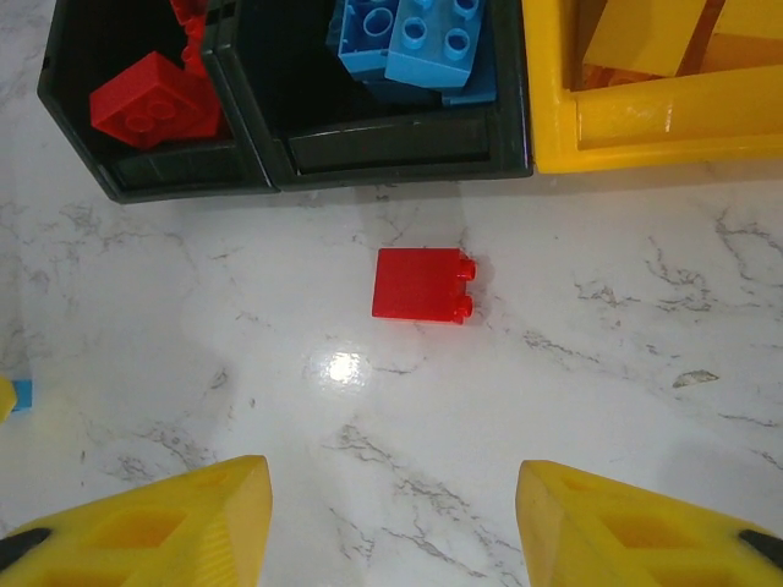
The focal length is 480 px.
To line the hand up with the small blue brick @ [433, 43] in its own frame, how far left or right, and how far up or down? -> It's 13 millimeters right and 83 millimeters up.
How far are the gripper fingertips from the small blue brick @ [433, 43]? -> Distance is 153 millimeters.
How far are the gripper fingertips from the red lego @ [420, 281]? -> Distance is 124 millimeters.
